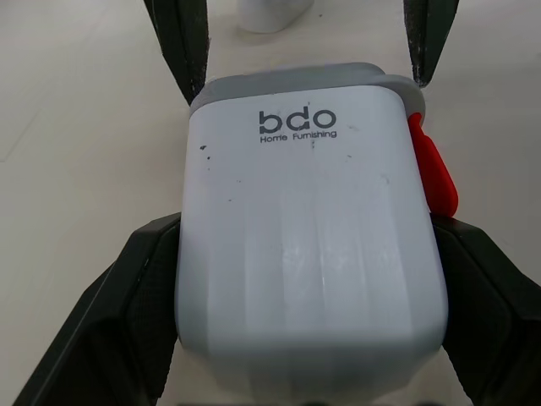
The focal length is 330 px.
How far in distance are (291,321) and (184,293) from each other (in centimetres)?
2.4

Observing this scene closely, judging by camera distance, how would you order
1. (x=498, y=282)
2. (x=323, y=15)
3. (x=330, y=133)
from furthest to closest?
(x=323, y=15), (x=330, y=133), (x=498, y=282)

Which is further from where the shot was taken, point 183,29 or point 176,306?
point 183,29

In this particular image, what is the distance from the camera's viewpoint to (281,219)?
2.96 inches

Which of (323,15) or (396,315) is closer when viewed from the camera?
(396,315)

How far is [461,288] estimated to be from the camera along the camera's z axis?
2.71 inches

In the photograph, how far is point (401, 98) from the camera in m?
0.094

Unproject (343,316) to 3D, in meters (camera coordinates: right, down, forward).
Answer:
(0.014, 0.023, 0.065)

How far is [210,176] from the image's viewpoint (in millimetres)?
83

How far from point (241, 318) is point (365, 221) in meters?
0.034

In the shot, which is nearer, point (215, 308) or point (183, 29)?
point (215, 308)

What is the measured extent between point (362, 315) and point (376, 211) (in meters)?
0.023

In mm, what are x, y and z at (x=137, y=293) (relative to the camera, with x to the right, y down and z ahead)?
(-25, 17, 61)

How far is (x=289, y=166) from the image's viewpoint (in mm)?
81

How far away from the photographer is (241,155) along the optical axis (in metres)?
0.084

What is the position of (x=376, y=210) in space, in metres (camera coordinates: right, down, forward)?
(0.024, 0.002, 0.074)

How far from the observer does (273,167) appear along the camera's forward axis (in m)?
0.082

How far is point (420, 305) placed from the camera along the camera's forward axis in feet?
0.216

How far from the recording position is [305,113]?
8.7 centimetres

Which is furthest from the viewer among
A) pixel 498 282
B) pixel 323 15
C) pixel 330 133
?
pixel 323 15

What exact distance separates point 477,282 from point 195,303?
5.7 cm

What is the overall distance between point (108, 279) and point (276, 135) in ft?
0.168

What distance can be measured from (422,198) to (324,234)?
26 millimetres
